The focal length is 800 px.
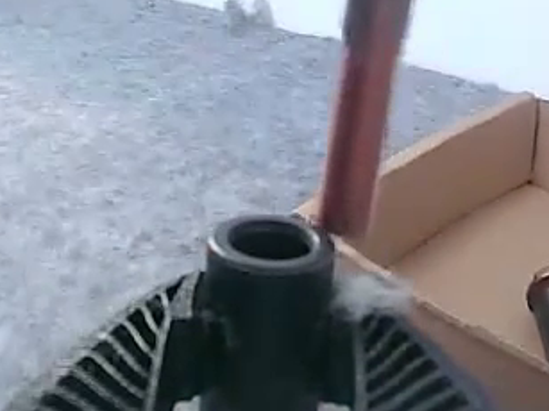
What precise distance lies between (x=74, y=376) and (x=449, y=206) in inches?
8.47

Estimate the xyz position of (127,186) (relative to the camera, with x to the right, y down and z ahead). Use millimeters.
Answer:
(-59, -8, 329)

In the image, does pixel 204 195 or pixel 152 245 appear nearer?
pixel 152 245

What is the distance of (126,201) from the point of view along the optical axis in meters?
0.319

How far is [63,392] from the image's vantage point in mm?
99

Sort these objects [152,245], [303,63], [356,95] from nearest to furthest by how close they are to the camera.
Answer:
1. [356,95]
2. [152,245]
3. [303,63]

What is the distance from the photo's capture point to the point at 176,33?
0.499 m

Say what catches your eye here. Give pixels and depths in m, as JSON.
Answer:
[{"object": "sleeve", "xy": [261, 345], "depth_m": 0.118}]

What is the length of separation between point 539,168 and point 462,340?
0.159 m

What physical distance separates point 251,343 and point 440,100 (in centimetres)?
32.6

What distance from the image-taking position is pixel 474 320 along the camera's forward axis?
25.7 centimetres

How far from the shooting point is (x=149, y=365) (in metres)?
0.106

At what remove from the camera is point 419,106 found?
41.5 cm

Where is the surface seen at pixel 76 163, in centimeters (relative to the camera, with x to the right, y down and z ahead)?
(-8.4, -1.8, 34.5)

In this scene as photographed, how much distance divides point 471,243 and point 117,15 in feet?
1.051

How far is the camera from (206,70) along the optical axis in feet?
1.462

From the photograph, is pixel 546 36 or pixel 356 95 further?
pixel 546 36

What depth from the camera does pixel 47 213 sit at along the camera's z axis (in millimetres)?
308
